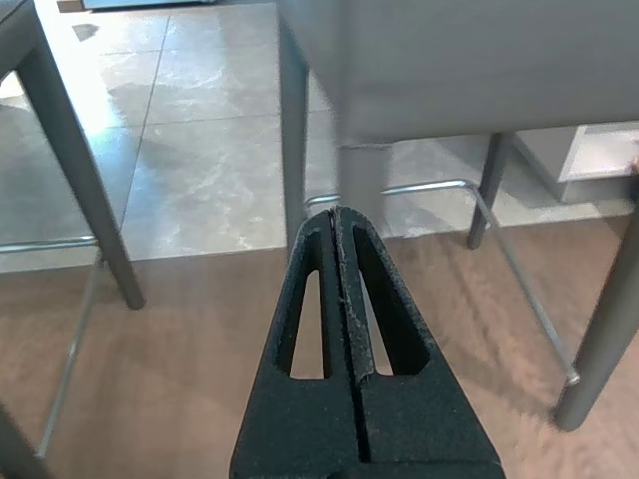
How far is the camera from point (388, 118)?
38.9cm

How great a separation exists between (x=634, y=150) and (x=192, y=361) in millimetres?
1026

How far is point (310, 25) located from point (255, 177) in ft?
2.75

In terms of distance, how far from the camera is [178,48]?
1.88 meters

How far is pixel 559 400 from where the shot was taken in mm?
761

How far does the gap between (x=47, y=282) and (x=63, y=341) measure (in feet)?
0.54

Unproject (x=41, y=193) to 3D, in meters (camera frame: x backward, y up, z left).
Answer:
(-1.216, 0.114, 0.689)

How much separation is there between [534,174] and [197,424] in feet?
3.19

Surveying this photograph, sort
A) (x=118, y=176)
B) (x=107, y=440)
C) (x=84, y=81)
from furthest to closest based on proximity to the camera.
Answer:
1. (x=84, y=81)
2. (x=118, y=176)
3. (x=107, y=440)

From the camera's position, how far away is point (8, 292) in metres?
0.97

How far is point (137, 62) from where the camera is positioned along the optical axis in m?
1.79

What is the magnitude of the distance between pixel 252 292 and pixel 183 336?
0.519ft

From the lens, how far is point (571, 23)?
36.6cm

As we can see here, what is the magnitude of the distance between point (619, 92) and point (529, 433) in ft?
1.82

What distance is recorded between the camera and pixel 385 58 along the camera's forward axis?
35.8cm

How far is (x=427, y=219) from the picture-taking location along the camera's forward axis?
1.13 metres

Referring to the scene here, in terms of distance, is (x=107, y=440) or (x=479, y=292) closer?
(x=107, y=440)

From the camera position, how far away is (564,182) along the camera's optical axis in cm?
114.8

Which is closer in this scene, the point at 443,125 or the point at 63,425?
the point at 443,125

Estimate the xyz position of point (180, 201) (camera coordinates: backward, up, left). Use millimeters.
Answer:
(-1194, 89, 333)

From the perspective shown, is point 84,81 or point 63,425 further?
point 84,81

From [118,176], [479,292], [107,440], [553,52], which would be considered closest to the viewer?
[553,52]

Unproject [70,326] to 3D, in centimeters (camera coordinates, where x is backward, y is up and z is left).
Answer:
(-91.1, -16.2, 46.3)
